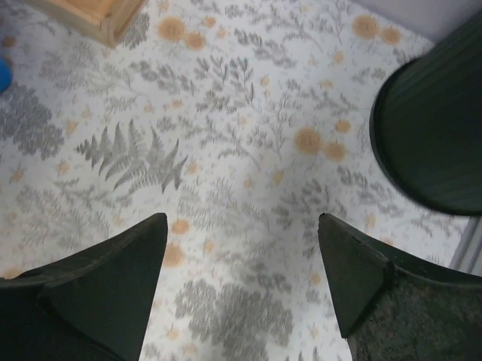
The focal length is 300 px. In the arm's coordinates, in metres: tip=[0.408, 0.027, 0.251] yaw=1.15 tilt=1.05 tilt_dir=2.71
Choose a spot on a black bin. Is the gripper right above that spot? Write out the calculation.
Black bin: pixel (437, 128)
Spot straight below the gripper: (241, 230)
Error right in the picture ≈ 0.202 m
Error up in the picture ≈ 0.101 m
Picture right, in the arm's axes = (cos(yaw), sin(yaw)) = (cos(1.15), sin(1.15)) = (0.408, 0.913)
Picture up, in the arm's axes = (-sin(yaw), cos(yaw)) = (-0.913, 0.408)
Move = error right × picture right + error up × picture up = 0.202 × (0.408, 0.913) + 0.101 × (-0.913, 0.408) = (-0.010, 0.226) m
Goal = tip + move = (0.408, 0.027) + (-0.010, 0.226) = (0.398, 0.253) m
Distance to move = √((-0.010)² + 0.226²) = 0.226 m
Lined up (within 0.02 m)? 0.226 ≥ 0.02, so no
